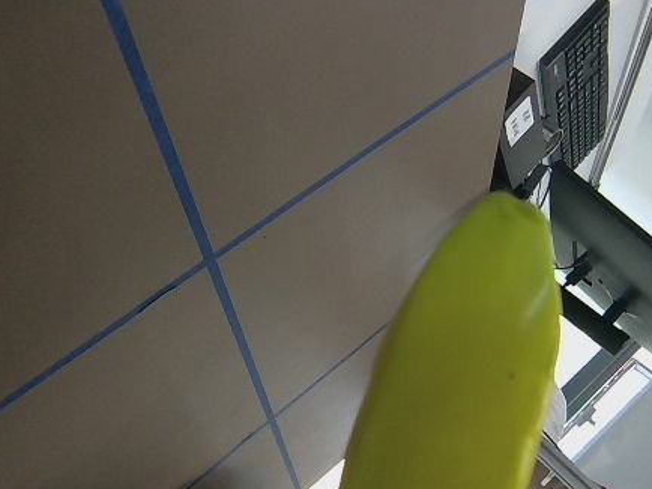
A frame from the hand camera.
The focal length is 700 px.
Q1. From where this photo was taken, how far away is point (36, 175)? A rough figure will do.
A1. around 43 centimeters

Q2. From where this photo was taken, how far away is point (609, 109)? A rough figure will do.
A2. around 138 centimeters

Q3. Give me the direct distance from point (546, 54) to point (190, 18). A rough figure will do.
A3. around 73 centimeters

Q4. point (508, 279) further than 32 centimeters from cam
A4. nope

